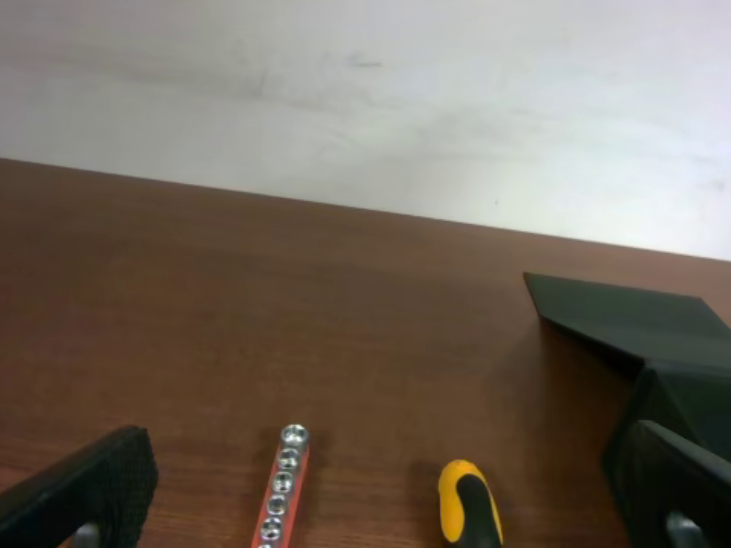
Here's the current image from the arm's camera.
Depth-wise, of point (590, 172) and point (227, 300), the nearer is point (227, 300).
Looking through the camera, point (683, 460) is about 74 millimetres away.
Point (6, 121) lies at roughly 595 millimetres from the camera.
